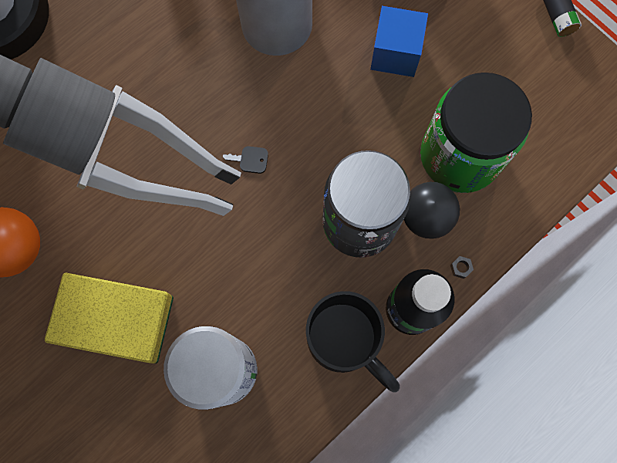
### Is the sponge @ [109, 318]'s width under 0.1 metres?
yes

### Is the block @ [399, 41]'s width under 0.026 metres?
no

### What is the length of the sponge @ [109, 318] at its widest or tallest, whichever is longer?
0.109 metres

